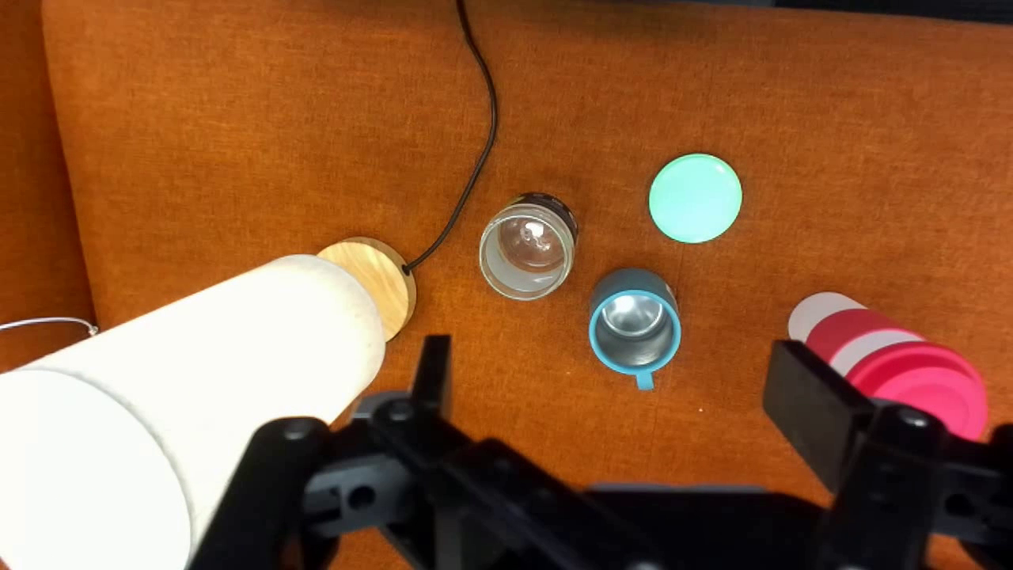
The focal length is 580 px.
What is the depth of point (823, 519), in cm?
8.2
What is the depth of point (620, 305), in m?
0.56
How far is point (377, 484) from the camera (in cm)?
11.3
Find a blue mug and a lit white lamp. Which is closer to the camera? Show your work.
Blue mug: pixel (634, 356), depth ≈ 55.3 cm
Lit white lamp: pixel (238, 372), depth ≈ 36.1 cm
Compare the depths: 36.1 < 55.3
Closer to the camera: lit white lamp
